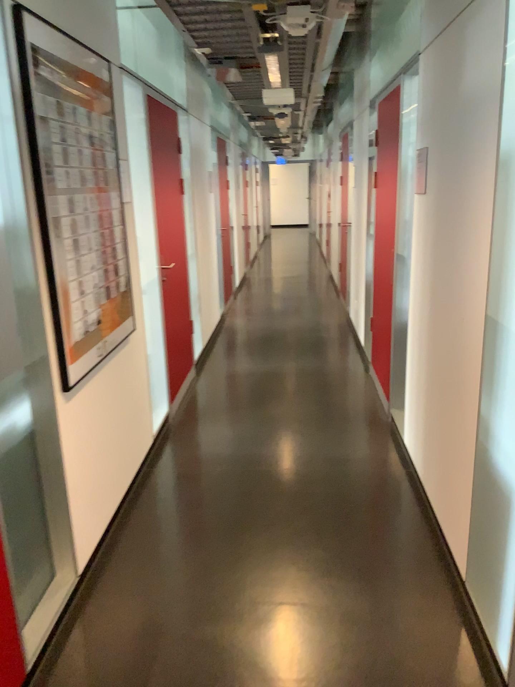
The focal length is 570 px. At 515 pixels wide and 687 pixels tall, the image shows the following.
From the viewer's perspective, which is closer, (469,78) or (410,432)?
(469,78)

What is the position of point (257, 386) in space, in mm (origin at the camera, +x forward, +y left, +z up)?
(4633, -9, -410)

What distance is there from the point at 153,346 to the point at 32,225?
5.18ft

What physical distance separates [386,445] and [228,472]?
988mm

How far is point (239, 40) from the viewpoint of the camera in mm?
3318

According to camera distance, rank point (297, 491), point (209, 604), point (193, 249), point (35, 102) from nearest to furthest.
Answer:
point (35, 102) → point (209, 604) → point (297, 491) → point (193, 249)

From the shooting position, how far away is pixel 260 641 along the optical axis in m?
2.03

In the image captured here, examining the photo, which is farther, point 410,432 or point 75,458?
point 410,432

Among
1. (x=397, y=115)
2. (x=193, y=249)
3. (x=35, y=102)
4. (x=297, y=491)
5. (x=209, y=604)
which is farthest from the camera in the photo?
(x=193, y=249)

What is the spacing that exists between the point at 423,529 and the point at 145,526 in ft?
4.32

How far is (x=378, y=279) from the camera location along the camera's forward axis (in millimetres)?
4129

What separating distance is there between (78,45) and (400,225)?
84.0 inches

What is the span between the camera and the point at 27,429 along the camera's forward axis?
6.61 ft

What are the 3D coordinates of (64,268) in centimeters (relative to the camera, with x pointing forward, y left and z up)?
(208, 70, 25)

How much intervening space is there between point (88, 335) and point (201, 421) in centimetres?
176

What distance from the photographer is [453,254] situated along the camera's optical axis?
7.49 feet

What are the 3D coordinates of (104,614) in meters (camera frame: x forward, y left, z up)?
(2.19, 0.58, -1.07)

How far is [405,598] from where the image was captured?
2.21 m

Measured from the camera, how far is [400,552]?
2488mm

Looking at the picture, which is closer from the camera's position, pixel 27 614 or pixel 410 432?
pixel 27 614

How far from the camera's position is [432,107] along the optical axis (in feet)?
8.30

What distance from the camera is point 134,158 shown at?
3.23 meters

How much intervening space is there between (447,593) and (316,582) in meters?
0.51
